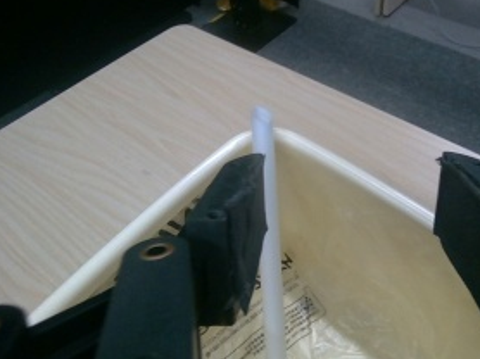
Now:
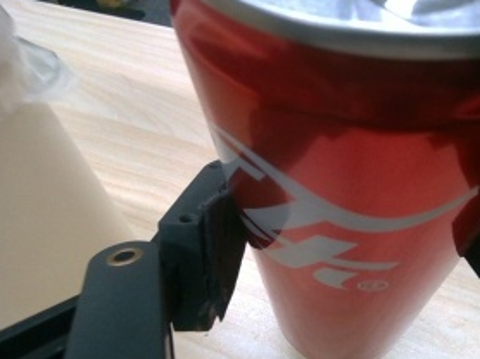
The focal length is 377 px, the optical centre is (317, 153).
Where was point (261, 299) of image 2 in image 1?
out of view
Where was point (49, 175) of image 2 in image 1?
out of view
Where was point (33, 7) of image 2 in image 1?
[296, 80]
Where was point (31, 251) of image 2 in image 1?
out of view
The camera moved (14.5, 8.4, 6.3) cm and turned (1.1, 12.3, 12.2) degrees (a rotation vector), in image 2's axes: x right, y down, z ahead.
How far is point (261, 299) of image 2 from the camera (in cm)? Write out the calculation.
In image 1: out of view, so can't triangulate
Estimated depth: about 18.8 cm
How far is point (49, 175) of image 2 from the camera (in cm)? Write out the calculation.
In image 1: out of view, so can't triangulate
Estimated depth: about 12.5 cm
